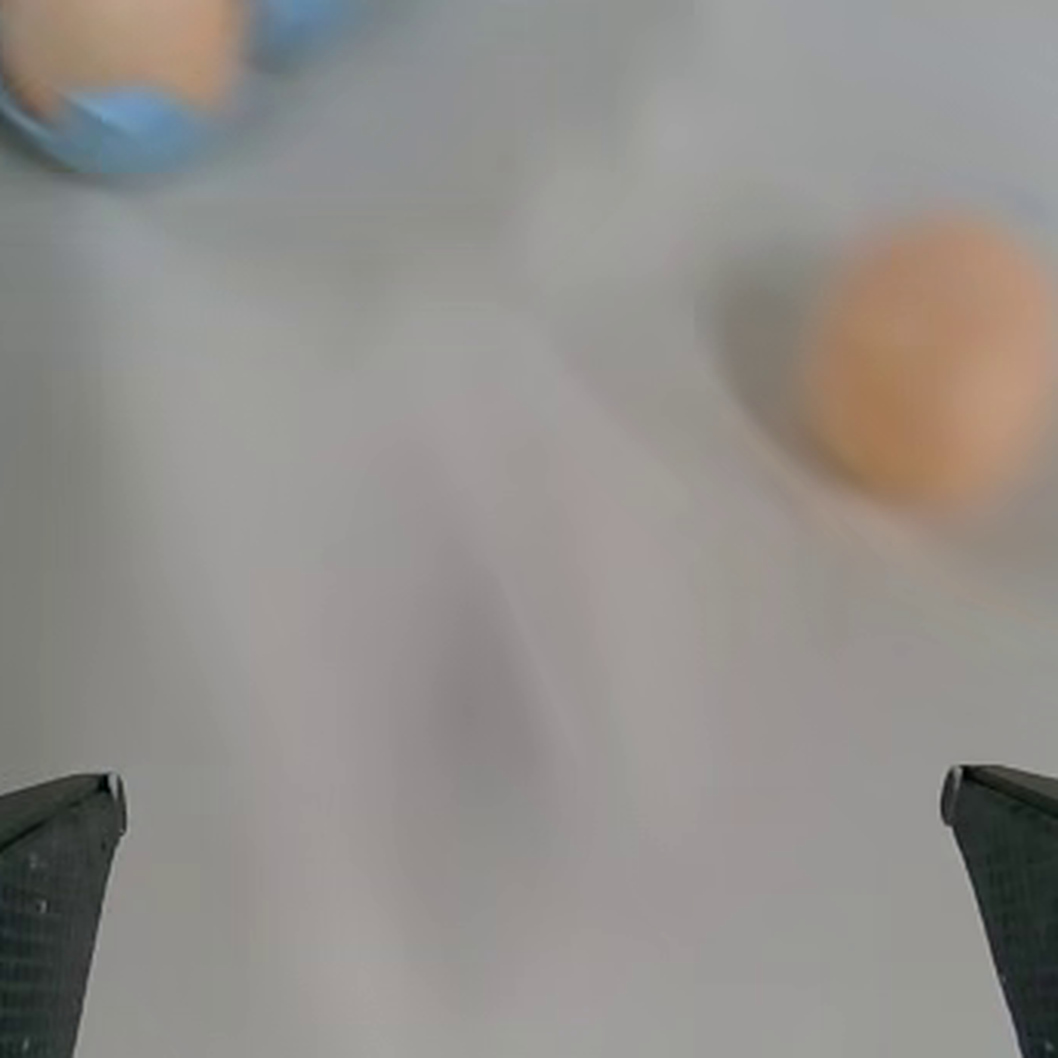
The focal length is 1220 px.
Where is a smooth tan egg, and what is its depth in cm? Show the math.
Position in the image: (939, 353)
Edges: (876, 492), (1005, 233)
Size in pixels = sqrt((1005 - 876)**2 + (492 - 233)**2) = 289 px
Actual size ~ 5.1 cm
Depth = focal length * actual size / size in pixels = 1220 * 5.1 / 289 = 21.5 cm
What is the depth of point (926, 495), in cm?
21.7
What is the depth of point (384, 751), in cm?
18.9
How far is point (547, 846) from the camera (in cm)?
18.2
